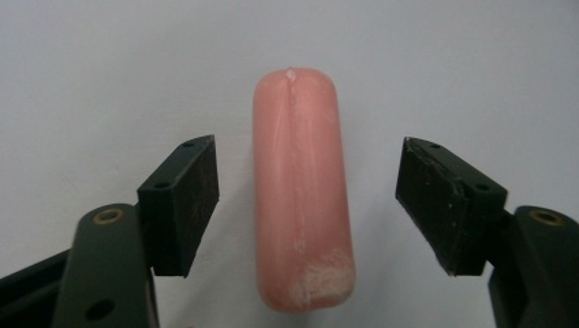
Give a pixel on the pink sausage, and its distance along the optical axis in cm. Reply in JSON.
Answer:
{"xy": [303, 190], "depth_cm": 8.9}

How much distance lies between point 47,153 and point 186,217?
0.105m

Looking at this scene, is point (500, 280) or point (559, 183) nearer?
point (500, 280)

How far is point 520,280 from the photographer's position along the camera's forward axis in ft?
0.203

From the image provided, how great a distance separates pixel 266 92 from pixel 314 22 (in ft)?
0.315

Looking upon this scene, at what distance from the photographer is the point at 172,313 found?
0.124 m

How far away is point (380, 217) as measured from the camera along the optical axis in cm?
14.5

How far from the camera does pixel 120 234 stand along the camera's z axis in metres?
0.066

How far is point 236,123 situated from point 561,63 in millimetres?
203

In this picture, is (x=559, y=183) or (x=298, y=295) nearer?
(x=298, y=295)

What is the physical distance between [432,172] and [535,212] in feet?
0.083

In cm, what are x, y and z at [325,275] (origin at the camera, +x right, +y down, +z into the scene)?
(1.0, 3.2, 8.4)

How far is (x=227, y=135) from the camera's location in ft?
0.488

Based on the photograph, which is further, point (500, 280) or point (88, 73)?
point (88, 73)

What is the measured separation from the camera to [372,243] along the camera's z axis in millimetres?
141

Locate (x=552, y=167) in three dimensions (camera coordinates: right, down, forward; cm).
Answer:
(14.6, 0.2, 16.3)

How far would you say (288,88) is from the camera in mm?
98

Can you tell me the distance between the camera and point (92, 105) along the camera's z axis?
0.146m
